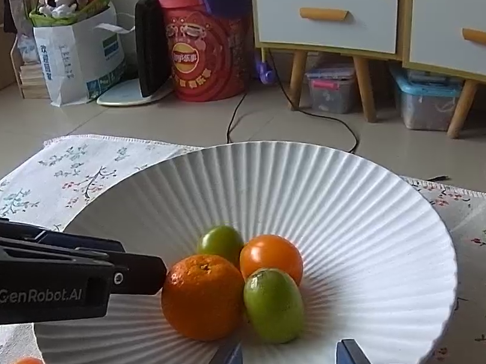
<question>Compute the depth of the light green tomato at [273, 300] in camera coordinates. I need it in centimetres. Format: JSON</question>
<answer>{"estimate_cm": 19.5}</answer>
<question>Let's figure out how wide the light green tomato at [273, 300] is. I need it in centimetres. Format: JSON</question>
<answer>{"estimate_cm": 2.5}</answer>
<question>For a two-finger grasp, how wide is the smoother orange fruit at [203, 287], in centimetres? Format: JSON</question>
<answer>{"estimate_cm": 3.7}</answer>
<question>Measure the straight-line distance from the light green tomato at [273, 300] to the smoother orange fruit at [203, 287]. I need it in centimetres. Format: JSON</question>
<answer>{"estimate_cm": 3.2}</answer>
